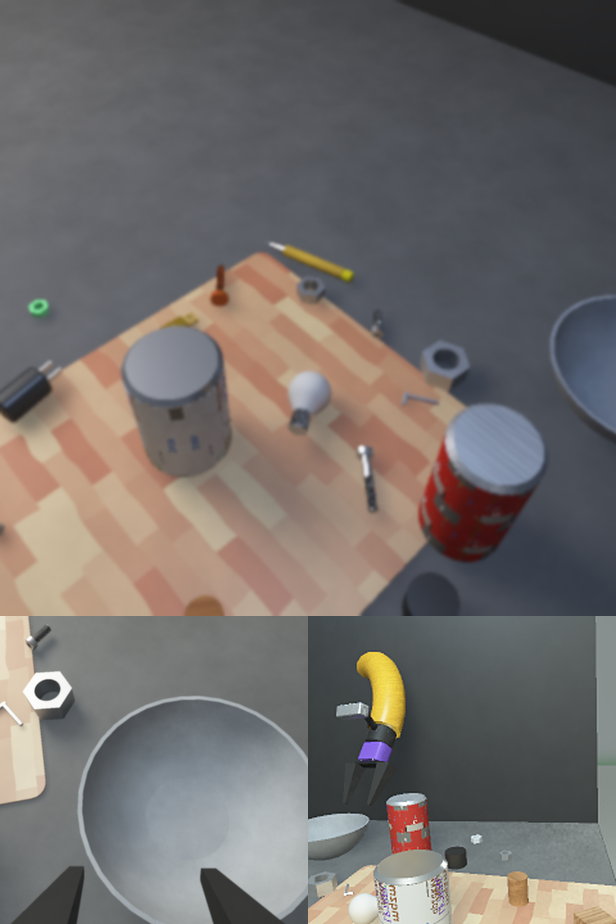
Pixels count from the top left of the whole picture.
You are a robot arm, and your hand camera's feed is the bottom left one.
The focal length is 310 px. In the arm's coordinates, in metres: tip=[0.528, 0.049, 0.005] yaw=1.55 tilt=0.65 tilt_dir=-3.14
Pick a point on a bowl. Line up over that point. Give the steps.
Bowl: at (201, 810)
Where the gripper would land if it went straight down: (138, 877)
Error right in the image ≈ 0.054 m
Error up in the image ≈ 0.054 m
Image right, in the arm's axes = (cos(yaw), sin(yaw)) = (cos(1.55), sin(1.55)) = (0.021, 1.000)
Image up, in the arm's axes = (-sin(yaw), cos(yaw)) = (-1.000, 0.021)
Move = error right * image right + error up * image up = 0.054 * (0.021, 1.000) + 0.054 * (-1.000, 0.021) = (-0.053, 0.055) m
Target = tip + move = (0.528, 0.049) + (-0.053, 0.055) = (0.475, 0.104) m
Length of the move = sqrt((-0.053)^2 + 0.055^2) = 0.076 m
Lined up already (within 0.02 m)? 0.076 >= 0.02, so no
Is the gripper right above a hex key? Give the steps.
Hex key: at (9, 712)
Where the gripper would land if it went straight down: (138, 877)
Error right in the image ≈ -0.121 m
Error up in the image ≈ 0.148 m
Image right, in the arm's axes = (cos(yaw), sin(yaw)) = (cos(1.55), sin(1.55)) = (0.021, 1.000)
Image up, in the arm's axes = (-sin(yaw), cos(yaw)) = (-1.000, 0.021)
Move = error right * image right + error up * image up = -0.121 * (0.021, 1.000) + 0.148 * (-1.000, 0.021) = (-0.151, -0.118) m
Target = tip + move = (0.528, 0.049) + (-0.151, -0.118) = (0.377, -0.069) m
Length of the move = sqrt((-0.151)^2 + (-0.118)^2) = 0.192 m
Lined up (within 0.02 m)? 0.192 >= 0.02, so no
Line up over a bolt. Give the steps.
Bolt: at (37, 637)
Where the gripper would land if it went straight down: (138, 877)
Error right in the image ≈ -0.102 m
Error up in the image ≈ 0.233 m
Image right, in the arm's axes = (cos(yaw), sin(yaw)) = (cos(1.55), sin(1.55)) = (0.021, 1.000)
Image up, in the arm's axes = (-sin(yaw), cos(yaw)) = (-1.000, 0.021)
Move = error right * image right + error up * image up = -0.102 * (0.021, 1.000) + 0.233 * (-1.000, 0.021) = (-0.235, -0.097) m
Target = tip + move = (0.528, 0.049) + (-0.235, -0.097) = (0.293, -0.048) m
Length of the move = sqrt((-0.235)^2 + (-0.097)^2) = 0.254 m
Lined up already (within 0.02 m)? 0.254 >= 0.02, so no
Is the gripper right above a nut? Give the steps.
Nut: at (45, 687)
Where the gripper would land if it went straight down: (138, 877)
Error right in the image ≈ -0.088 m
Error up in the image ≈ 0.172 m
Image right, in the arm's axes = (cos(yaw), sin(yaw)) = (cos(1.55), sin(1.55)) = (0.021, 1.000)
Image up, in the arm's axes = (-sin(yaw), cos(yaw)) = (-1.000, 0.021)
Move = error right * image right + error up * image up = -0.088 * (0.021, 1.000) + 0.172 * (-1.000, 0.021) = (-0.174, -0.084) m
Target = tip + move = (0.528, 0.049) + (-0.174, -0.084) = (0.354, -0.035) m
Length of the move = sqrt((-0.174)^2 + (-0.084)^2) = 0.193 m
Lined up (within 0.02 m)? 0.193 >= 0.02, so no
